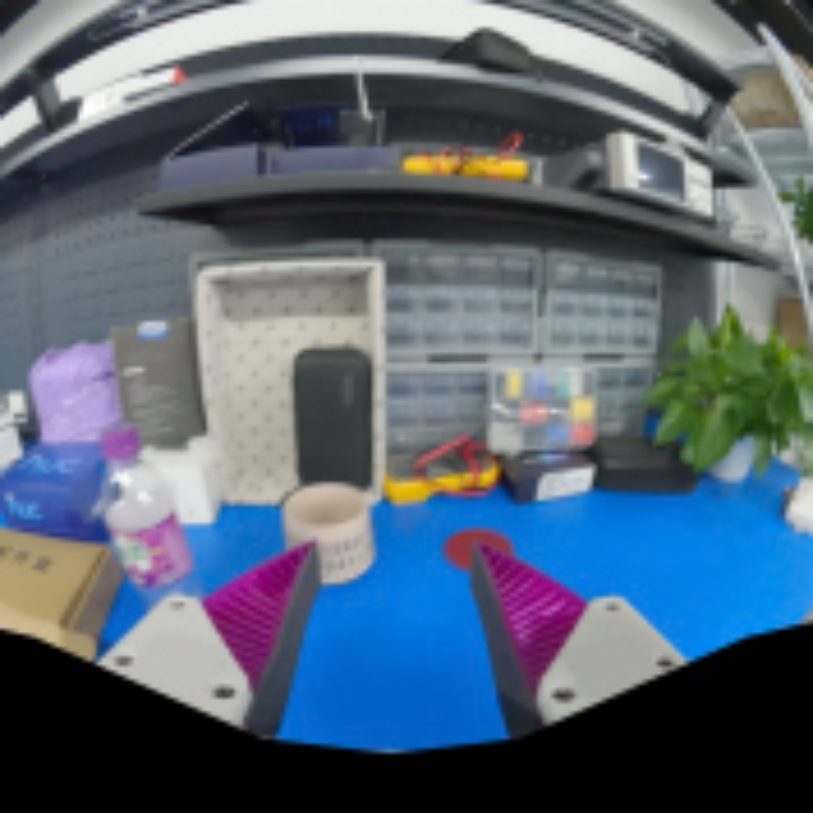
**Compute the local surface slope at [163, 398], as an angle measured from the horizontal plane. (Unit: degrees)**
87 deg

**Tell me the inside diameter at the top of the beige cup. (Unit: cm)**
8.7 centimetres

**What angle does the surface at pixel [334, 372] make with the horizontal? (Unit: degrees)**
90 deg

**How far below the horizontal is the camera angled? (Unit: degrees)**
19 deg

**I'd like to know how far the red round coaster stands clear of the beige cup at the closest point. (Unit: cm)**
9.0 centimetres

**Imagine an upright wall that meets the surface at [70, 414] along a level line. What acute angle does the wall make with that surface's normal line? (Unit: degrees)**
83 deg

